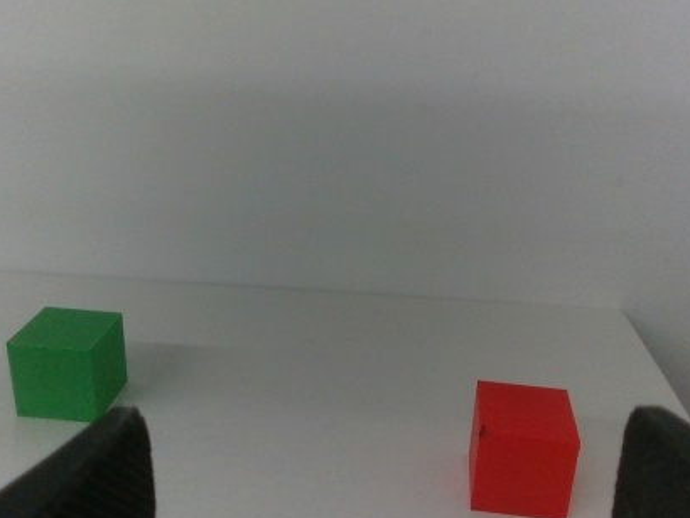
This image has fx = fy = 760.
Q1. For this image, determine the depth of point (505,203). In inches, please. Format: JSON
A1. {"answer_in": 24.5}

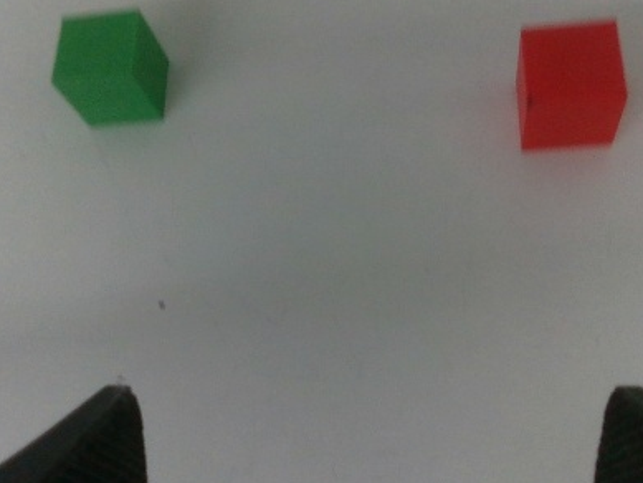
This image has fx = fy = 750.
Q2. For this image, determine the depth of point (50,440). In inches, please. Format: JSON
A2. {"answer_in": 3.8}

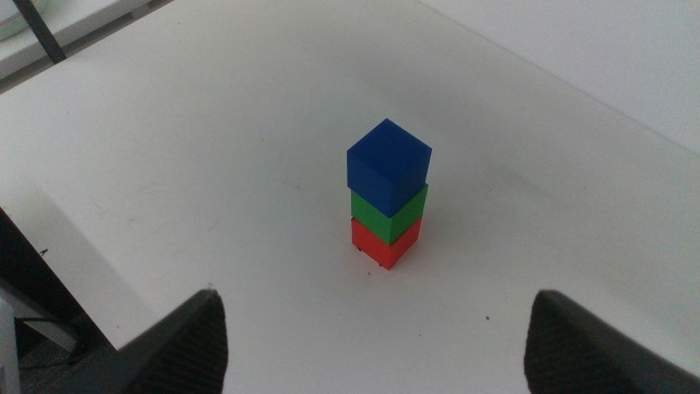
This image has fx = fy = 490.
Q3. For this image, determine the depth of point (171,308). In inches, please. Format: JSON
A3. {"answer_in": 19.2}

